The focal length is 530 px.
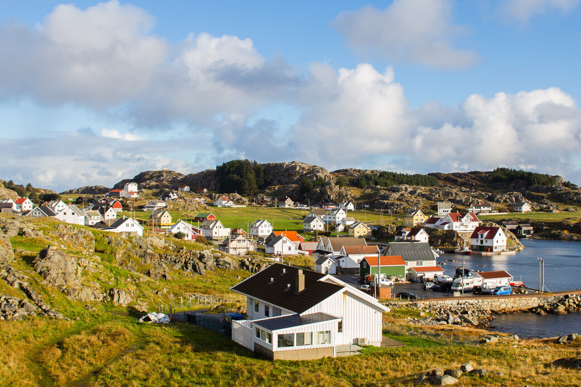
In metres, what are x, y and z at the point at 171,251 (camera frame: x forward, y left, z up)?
(71.68, 15.71, -7.84)

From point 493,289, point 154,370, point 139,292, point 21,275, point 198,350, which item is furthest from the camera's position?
point 493,289

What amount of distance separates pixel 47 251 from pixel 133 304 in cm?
846

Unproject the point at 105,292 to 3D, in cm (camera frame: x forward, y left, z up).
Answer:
(4704, 1604, -872)

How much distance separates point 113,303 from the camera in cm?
4607

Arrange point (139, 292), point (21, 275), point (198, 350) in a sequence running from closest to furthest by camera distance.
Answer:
point (198, 350)
point (21, 275)
point (139, 292)

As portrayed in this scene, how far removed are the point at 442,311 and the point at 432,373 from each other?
35.4 metres

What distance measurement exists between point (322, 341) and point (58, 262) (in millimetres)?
23939

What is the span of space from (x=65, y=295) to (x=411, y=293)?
146ft

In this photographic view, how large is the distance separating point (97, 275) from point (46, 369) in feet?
71.9

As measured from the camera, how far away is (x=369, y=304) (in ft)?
126

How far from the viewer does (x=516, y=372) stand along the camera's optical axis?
2993 cm

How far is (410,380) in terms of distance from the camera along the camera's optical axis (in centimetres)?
2838

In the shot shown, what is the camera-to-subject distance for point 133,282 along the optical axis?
5310 centimetres

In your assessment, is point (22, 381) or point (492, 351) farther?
point (492, 351)

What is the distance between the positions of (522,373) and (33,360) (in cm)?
2737

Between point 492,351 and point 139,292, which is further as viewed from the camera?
point 139,292

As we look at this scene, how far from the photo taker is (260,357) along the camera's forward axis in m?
34.5

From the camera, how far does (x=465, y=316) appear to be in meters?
61.8

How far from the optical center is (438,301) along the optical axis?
63.9 meters

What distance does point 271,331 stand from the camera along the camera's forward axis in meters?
33.8

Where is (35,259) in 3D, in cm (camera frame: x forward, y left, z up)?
(4677, 2181, -571)

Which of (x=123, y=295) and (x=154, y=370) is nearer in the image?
(x=154, y=370)
